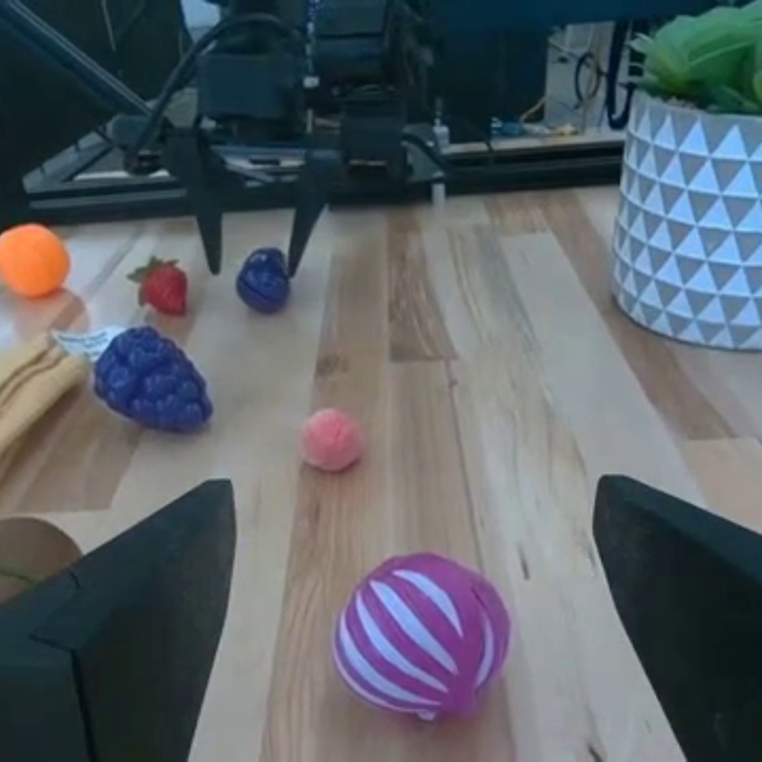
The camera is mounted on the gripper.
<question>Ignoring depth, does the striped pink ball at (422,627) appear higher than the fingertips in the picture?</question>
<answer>no</answer>
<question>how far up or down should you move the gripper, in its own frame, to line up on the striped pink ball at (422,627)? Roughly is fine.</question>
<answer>8 cm down</answer>
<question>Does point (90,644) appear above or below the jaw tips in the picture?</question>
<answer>below</answer>
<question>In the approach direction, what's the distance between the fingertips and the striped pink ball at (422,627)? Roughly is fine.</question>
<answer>~6 cm</answer>
